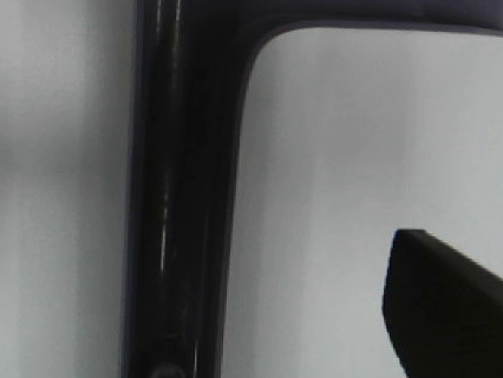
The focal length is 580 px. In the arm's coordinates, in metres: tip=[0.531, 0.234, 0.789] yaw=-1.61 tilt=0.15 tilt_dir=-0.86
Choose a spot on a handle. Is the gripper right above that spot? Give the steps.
Handle: pixel (182, 158)
Spot straight below the gripper: (147, 167)
Gap right in the image ≈ 0.011 m
Gap up in the image ≈ 0.002 m
Image right, in the arm's axes = (cos(yaw), sin(yaw)) = (cos(-1.61), sin(-1.61)) = (-0.039, -0.999)
Image up, in the arm's axes = (-sin(yaw), cos(yaw)) = (0.999, -0.039)
Move = gap right · image right + gap up · image up = 0.011 · (-0.039, -0.999) + 0.002 · (0.999, -0.039) = (0.002, -0.011) m
New position = tip + move = (0.531, 0.234) + (0.002, -0.011) = (0.533, 0.223) m
Length of the move = √(0.002² + (-0.011)²) = 0.011 m
Lined up (within 0.02 m)? 0.011 < 0.02, so yes
